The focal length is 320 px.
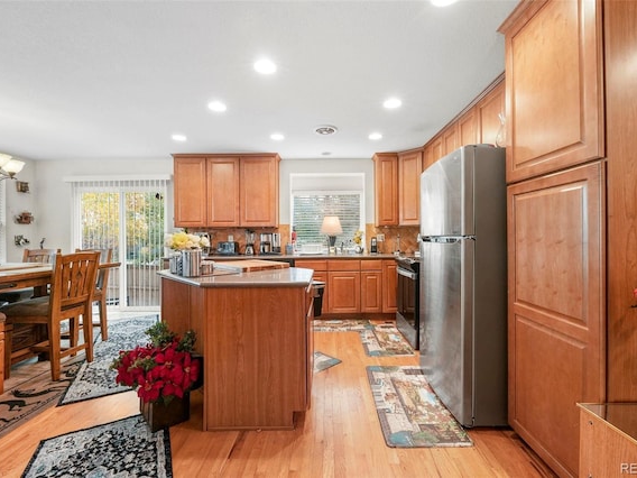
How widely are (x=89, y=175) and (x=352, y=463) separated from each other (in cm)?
551

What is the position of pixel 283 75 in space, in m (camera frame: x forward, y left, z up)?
(2.37, 0.26, 1.21)

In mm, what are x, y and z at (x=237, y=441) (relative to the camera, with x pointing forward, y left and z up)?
(1783, 445, -1122)

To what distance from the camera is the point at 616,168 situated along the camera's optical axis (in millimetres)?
1144

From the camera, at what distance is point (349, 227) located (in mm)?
4942

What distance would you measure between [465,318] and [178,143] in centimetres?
392

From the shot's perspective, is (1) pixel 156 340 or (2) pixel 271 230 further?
(2) pixel 271 230

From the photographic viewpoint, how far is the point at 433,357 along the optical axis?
2.28 meters

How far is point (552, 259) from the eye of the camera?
1395 millimetres

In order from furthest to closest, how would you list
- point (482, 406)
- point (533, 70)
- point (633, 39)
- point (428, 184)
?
point (428, 184)
point (482, 406)
point (533, 70)
point (633, 39)

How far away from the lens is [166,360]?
1.90m

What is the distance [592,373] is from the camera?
3.91 feet

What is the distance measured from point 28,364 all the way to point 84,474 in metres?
2.10

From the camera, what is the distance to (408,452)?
64.7 inches

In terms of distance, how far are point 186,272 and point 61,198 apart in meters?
4.45

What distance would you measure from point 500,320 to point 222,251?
3.91m

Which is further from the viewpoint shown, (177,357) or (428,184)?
(428,184)

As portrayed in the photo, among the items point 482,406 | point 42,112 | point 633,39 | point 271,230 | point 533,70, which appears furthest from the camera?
point 271,230

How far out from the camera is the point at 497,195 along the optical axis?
179 cm

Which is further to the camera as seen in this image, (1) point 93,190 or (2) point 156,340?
(1) point 93,190

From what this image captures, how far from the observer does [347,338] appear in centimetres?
358

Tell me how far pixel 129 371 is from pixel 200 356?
15.0 inches

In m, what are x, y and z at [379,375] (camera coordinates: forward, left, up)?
(2.59, -0.51, -1.12)
